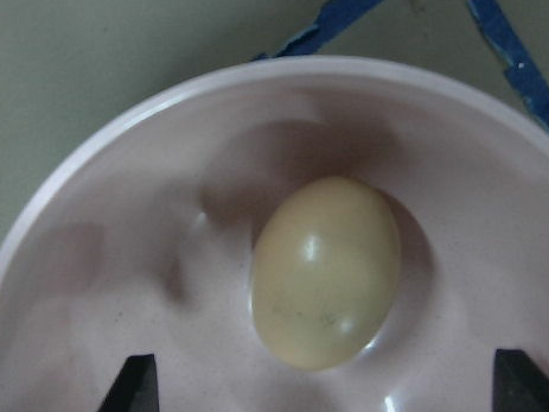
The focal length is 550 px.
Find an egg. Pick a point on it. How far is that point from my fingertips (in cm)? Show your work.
Where the fingertips would meet: at (320, 366), depth ≈ 16.0 cm
Egg: at (326, 265), depth ≈ 14.8 cm
Ahead = object depth - fingertip depth = 14.8 - 16.0 = -1.2 cm
Right of the fingertips ≈ 0.1 cm
Down from the fingertips ≈ -3.2 cm
Distance = sqrt(ahead^2 + right^2 + down^2) = sqrt((-1.2)^2 + 0.1^2 + (-3.2)^2) = 3.4 cm
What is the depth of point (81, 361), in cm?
15.8
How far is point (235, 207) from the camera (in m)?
0.177
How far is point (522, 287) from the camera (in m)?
0.156
